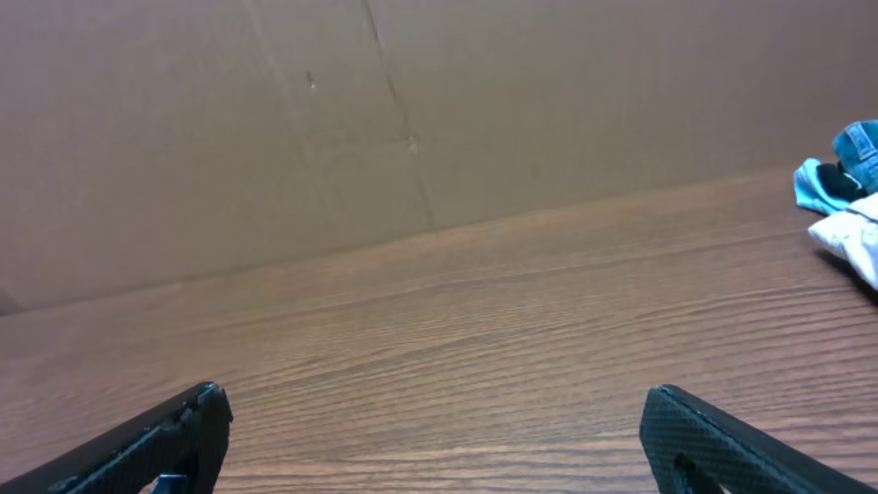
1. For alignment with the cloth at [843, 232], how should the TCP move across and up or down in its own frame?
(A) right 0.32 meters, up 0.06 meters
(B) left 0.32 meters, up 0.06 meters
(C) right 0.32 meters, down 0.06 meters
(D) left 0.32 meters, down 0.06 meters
(C)
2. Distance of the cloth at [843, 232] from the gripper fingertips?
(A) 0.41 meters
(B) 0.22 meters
(A)
